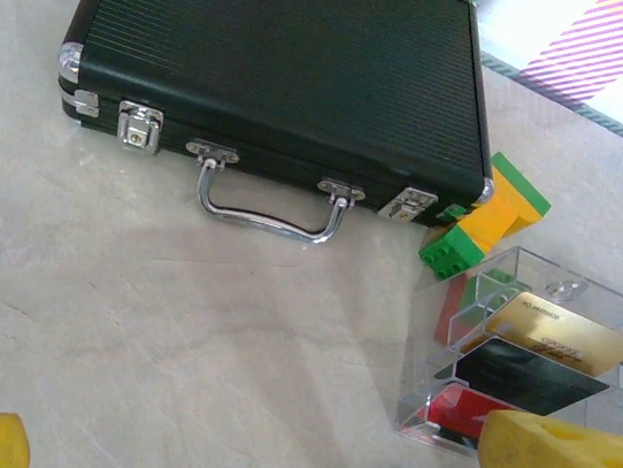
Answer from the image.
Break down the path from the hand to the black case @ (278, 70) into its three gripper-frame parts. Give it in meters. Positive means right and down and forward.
0.019, -0.059, 0.248
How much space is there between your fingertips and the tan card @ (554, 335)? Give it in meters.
0.243
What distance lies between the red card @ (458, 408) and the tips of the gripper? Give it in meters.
0.228
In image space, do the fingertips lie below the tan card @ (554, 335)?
yes
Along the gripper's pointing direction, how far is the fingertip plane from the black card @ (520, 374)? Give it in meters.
0.147
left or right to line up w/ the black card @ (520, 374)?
right
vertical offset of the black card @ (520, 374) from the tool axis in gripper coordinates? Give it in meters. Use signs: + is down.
0.105
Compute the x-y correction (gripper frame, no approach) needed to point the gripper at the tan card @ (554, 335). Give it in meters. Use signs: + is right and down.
0.177, 0.077
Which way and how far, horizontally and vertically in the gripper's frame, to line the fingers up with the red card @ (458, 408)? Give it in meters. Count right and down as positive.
0.128, 0.126
